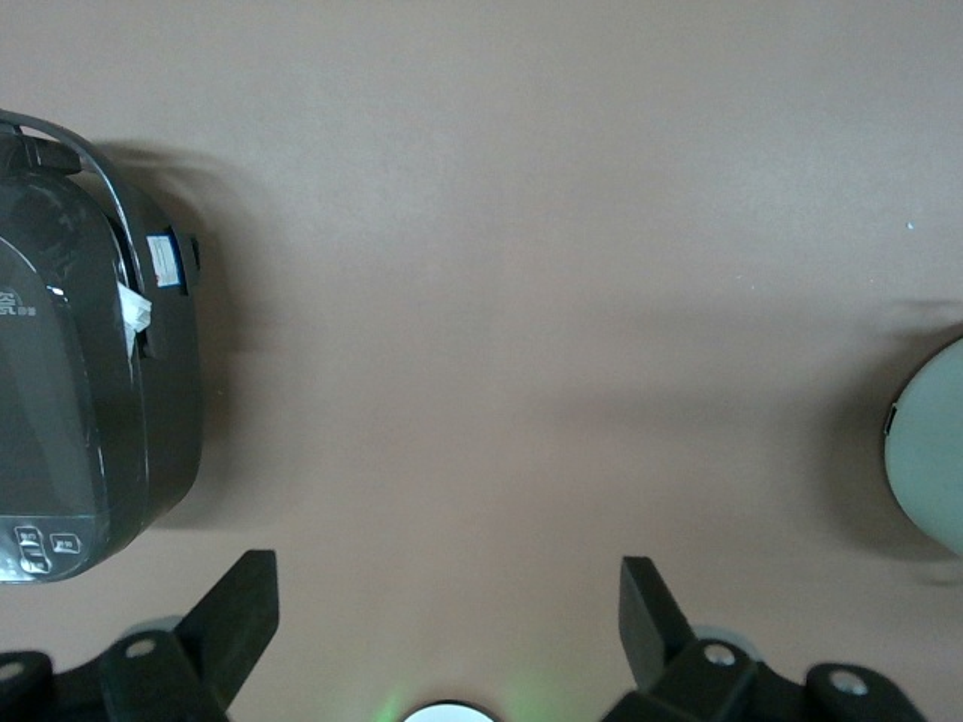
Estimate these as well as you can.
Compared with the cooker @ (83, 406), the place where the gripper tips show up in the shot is lower.
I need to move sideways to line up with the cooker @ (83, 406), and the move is 29.2 cm to the left.
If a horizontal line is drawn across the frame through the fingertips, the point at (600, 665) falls below it.
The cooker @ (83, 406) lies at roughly 43.3 cm from the camera.
